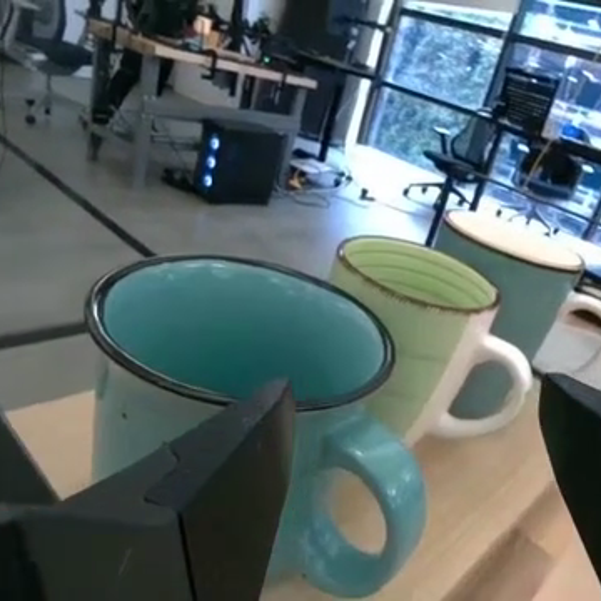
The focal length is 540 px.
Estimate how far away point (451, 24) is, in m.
4.439
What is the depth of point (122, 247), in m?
2.521
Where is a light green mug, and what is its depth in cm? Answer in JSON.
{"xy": [446, 331], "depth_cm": 25.2}
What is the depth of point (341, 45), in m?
4.319
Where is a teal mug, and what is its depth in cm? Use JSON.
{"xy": [209, 324], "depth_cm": 23.1}
